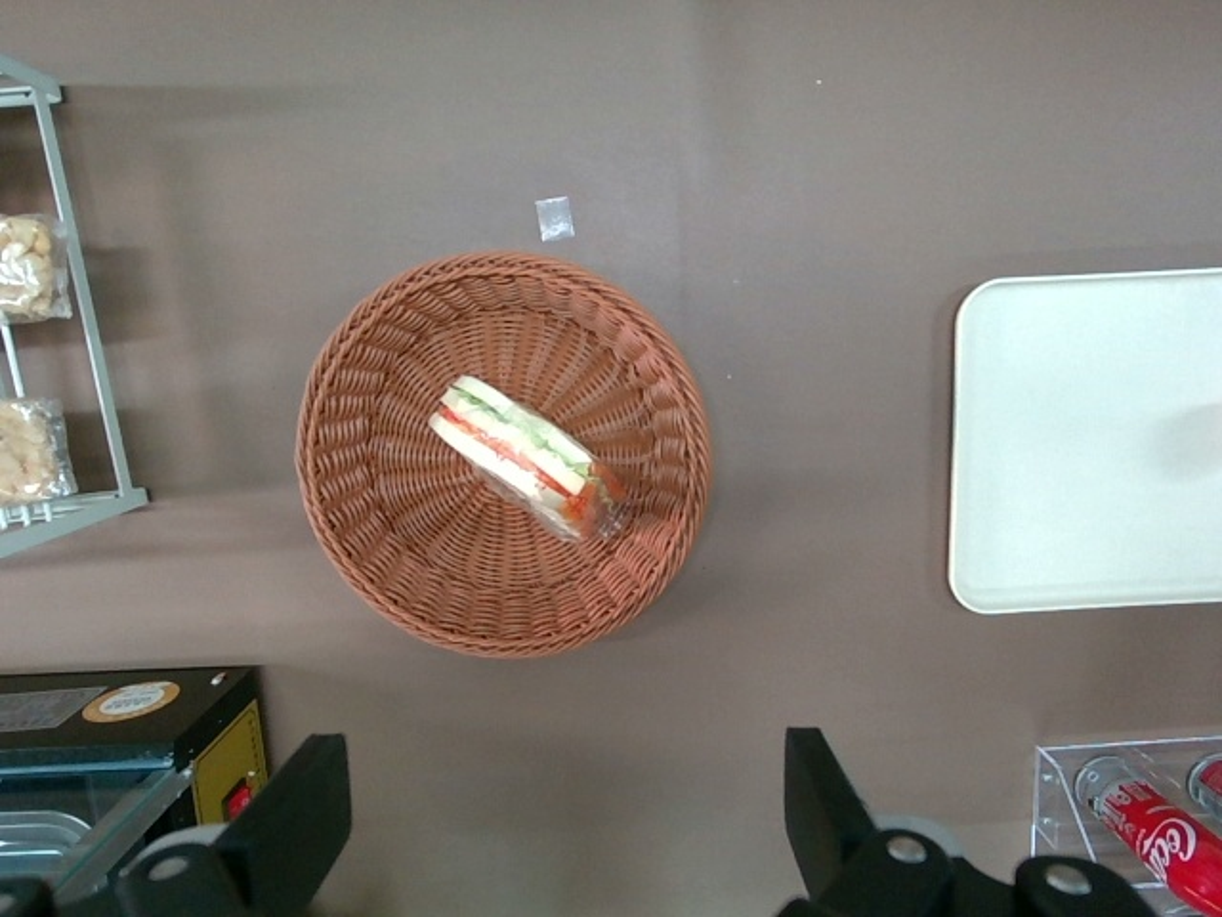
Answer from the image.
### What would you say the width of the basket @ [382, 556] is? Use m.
That'd be about 0.294 meters.

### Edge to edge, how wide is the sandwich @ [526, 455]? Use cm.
Roughly 5.5 centimeters.

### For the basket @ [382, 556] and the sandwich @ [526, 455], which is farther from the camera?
The basket is further.

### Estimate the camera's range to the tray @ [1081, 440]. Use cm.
Roughly 58.0 centimeters from the viewpoint.

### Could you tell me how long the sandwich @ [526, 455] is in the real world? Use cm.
Approximately 16.8 centimeters.

